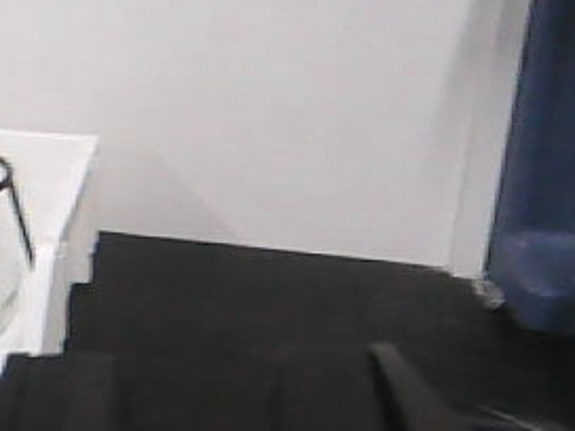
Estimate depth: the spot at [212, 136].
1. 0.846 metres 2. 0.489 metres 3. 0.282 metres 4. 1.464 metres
1

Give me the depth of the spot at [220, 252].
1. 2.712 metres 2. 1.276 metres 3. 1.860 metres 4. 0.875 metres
4

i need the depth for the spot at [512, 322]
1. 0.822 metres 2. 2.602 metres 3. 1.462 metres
1

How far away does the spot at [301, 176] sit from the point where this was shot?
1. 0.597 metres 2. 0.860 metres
2

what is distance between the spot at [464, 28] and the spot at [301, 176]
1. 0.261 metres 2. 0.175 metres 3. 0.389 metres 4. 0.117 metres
2

